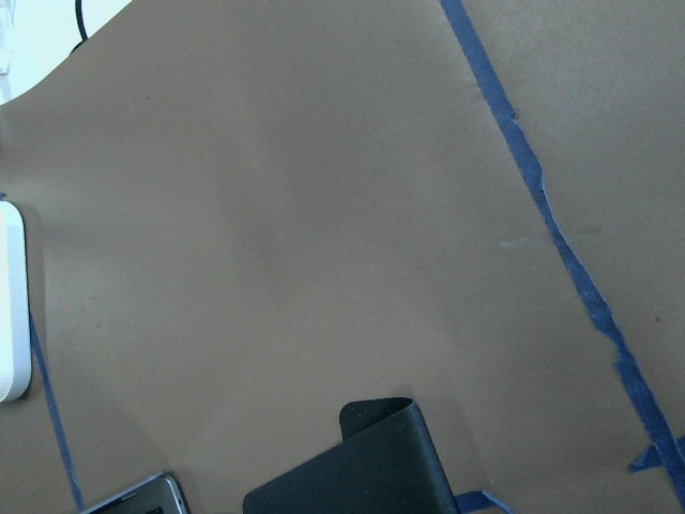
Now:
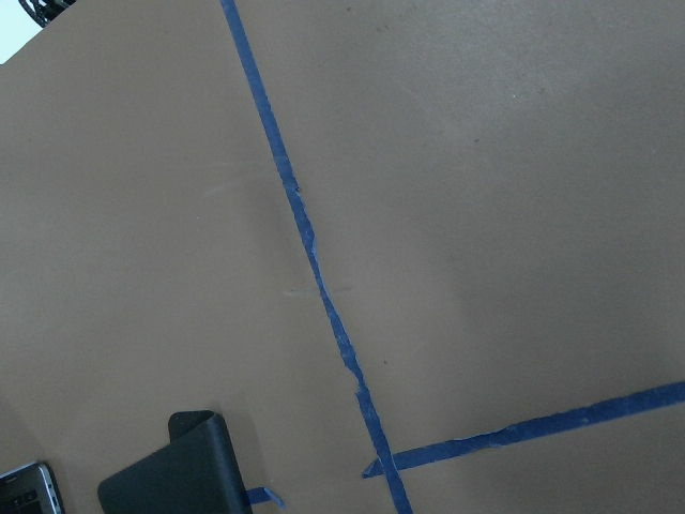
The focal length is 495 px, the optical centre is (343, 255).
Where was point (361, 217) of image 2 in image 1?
[609, 140]
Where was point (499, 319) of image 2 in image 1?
out of view
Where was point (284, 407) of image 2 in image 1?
[506, 387]
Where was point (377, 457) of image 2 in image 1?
[651, 443]
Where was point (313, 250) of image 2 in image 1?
[540, 187]
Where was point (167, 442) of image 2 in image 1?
[339, 441]
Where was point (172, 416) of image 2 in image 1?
[345, 407]
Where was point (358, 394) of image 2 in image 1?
[617, 363]
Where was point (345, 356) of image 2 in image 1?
[595, 315]
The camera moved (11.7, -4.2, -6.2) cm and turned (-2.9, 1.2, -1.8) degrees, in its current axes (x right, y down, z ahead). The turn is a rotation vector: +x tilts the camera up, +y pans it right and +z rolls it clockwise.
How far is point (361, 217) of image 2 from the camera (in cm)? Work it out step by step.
Match in image 1: (609, 140)
Lens distortion: small
Corrected for the turn = (609, 140) rotated by (2.9, -1.2, 1.8) degrees = (603, 123)
Shift in x = 603 - 361 = 242 px
Pixels from centre = 603 - 343 = 260 px
Depth = (focal length * move right - pixels from centre * move ahead) / shift = (495 * 11.7 - 260 * (-6.2)) / 242 = (5791.5 - (-1612)) / 242 = 7403.5 / 242 = 30.6 cm
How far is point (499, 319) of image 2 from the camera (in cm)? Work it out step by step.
Match in image 1: out of view, so can't triangulate
Estimated depth ~ 27.4 cm
